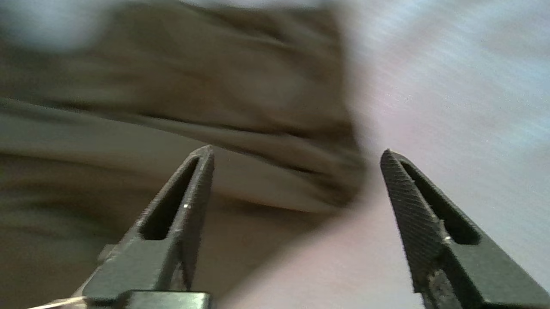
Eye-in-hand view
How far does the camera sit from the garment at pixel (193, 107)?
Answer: ~223 millimetres
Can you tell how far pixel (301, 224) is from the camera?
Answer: ~234 millimetres
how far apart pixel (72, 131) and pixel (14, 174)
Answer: ~52 millimetres
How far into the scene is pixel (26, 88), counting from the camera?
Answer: ~210 millimetres
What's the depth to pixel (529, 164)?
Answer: ~221 millimetres
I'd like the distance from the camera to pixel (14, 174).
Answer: ~202 millimetres
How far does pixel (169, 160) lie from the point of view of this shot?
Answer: ~206 millimetres
